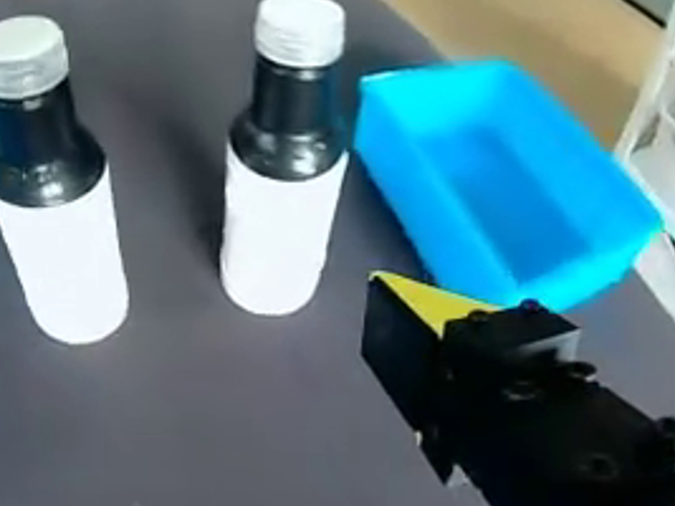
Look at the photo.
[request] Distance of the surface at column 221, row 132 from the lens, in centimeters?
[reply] 45.5
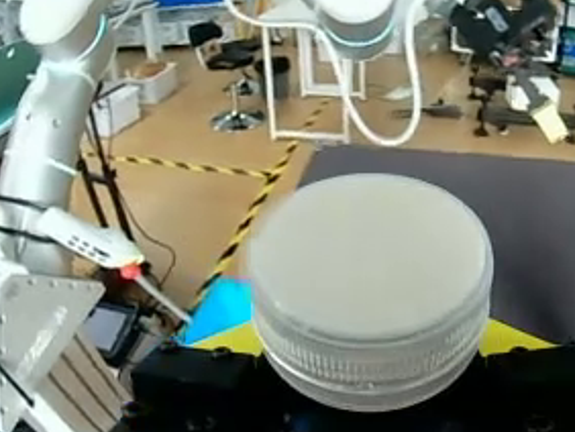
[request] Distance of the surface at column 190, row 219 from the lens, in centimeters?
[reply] 192.2
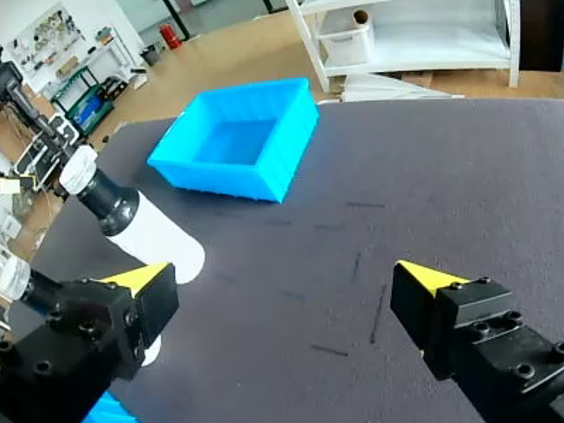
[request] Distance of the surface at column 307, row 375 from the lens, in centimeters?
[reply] 25.2
